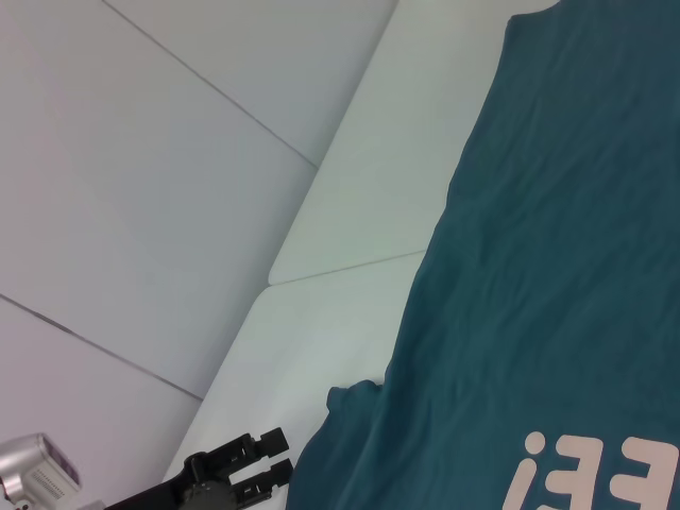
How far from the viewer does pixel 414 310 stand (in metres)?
0.544

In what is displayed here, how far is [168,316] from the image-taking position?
905mm

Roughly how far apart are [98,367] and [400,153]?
48.3cm

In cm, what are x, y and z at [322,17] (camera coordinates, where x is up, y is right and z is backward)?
(38.5, -3.7, -103.4)

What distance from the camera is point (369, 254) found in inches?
27.21

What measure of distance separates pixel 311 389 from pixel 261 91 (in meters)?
0.527

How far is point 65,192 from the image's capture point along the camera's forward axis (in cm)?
83.6

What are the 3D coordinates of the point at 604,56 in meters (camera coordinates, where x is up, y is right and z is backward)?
(0.169, 0.216, -0.545)

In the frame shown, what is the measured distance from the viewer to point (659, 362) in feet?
1.137

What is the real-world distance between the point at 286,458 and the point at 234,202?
0.467 m

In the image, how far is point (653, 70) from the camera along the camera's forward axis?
1.592 ft

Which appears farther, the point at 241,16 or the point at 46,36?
the point at 241,16

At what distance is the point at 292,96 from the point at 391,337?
562mm

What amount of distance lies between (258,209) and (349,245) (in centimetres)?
28.1

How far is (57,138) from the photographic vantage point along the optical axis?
83.1 cm

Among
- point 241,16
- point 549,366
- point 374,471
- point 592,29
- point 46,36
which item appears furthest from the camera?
point 241,16

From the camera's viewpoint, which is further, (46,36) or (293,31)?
(293,31)

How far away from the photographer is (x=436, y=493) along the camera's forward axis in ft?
1.361

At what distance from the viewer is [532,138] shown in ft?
1.839

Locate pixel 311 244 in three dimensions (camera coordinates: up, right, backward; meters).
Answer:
(0.017, -0.044, -0.835)

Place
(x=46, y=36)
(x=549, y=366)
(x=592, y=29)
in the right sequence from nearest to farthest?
(x=549, y=366)
(x=592, y=29)
(x=46, y=36)

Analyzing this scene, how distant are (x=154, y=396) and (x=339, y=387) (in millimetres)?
409

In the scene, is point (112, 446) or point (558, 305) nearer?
point (558, 305)
